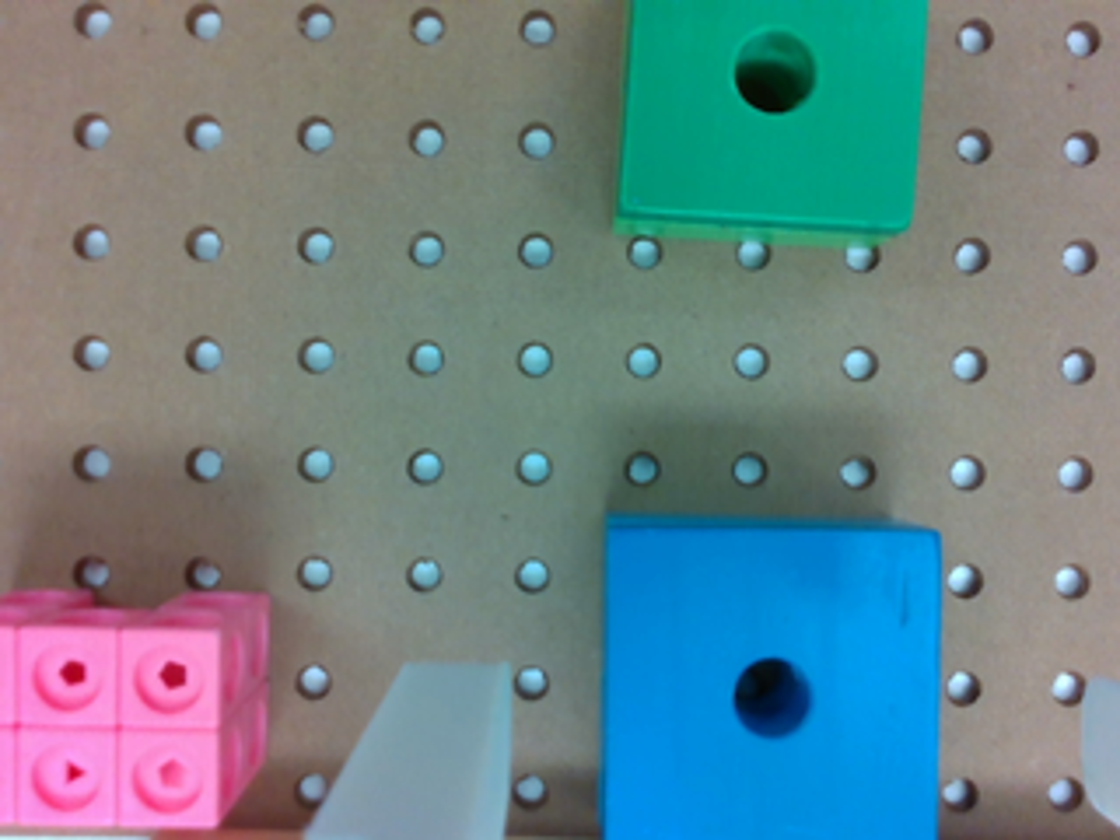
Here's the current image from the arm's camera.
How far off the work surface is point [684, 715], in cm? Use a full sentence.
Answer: Relative to the work surface, the height of point [684, 715] is 3.1 cm.
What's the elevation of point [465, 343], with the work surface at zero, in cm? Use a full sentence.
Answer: Relative to the work surface, the height of point [465, 343] is 0.0 cm.
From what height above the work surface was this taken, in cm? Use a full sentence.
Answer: The lens's height over the work surface is 25.0 cm.
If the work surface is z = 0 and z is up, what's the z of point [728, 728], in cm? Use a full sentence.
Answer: Relative to the work surface, the height of point [728, 728] is 3.1 cm.
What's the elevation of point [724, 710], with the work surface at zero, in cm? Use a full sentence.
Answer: Measured up from the work surface, point [724, 710] is at 3.1 cm.
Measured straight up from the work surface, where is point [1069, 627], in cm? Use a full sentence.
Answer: Relative to the work surface, the height of point [1069, 627] is 0.0 cm.
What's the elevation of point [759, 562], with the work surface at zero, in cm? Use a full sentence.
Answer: Relative to the work surface, the height of point [759, 562] is 3.2 cm.
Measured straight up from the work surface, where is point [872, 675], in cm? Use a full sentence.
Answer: Measured up from the work surface, point [872, 675] is at 3.1 cm.
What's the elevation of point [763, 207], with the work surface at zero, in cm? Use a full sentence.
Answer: Measured up from the work surface, point [763, 207] is at 3.1 cm.
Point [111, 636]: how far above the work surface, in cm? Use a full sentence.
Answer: Point [111, 636] is 3.9 cm above the work surface.
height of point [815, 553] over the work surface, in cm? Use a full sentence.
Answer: Relative to the work surface, the height of point [815, 553] is 3.1 cm.
